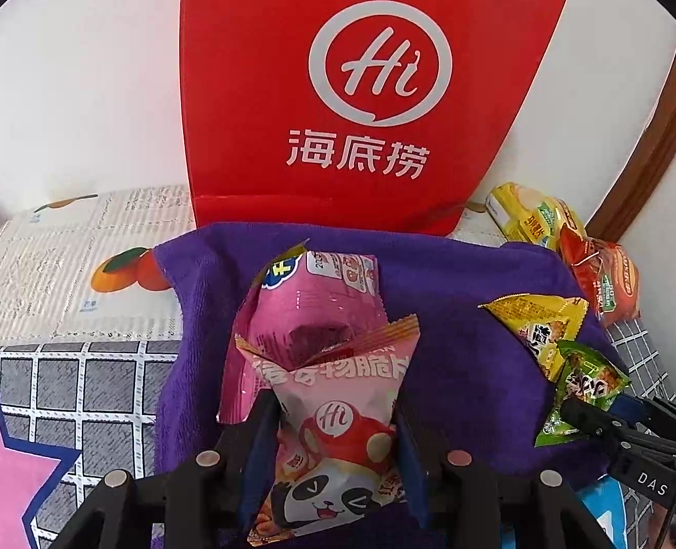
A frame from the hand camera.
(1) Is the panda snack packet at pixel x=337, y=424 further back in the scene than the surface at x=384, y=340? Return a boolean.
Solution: false
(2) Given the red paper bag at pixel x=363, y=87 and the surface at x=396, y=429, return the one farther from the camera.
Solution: the red paper bag at pixel x=363, y=87
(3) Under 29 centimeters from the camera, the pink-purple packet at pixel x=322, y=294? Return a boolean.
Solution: true
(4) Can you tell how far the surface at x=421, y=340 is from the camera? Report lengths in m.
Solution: roughly 0.214 meters
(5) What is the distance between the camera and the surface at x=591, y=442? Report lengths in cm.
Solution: roughly 17.6 centimeters
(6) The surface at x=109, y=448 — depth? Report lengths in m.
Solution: roughly 0.123 meters
